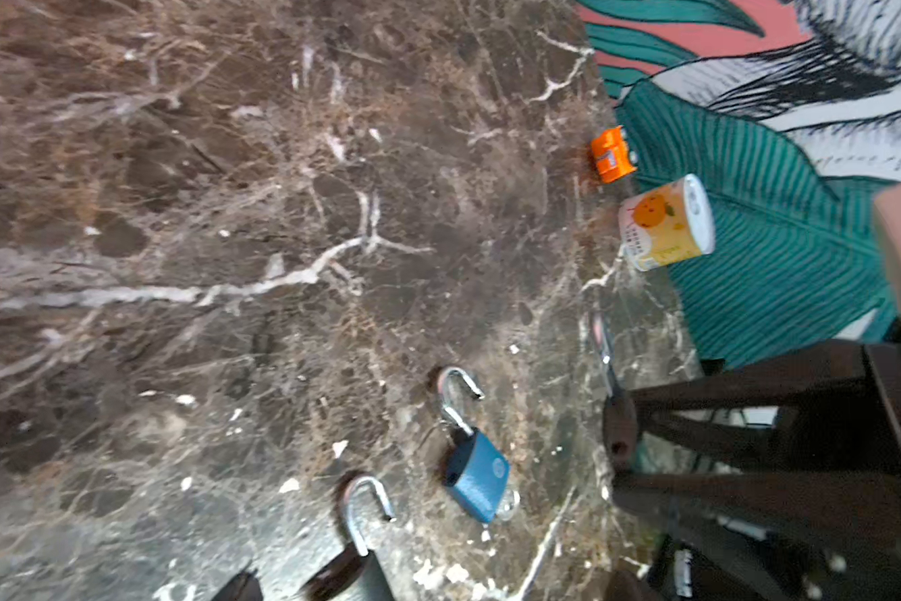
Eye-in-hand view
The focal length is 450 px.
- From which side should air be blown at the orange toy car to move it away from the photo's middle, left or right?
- Left.
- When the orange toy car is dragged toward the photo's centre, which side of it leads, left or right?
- Left.
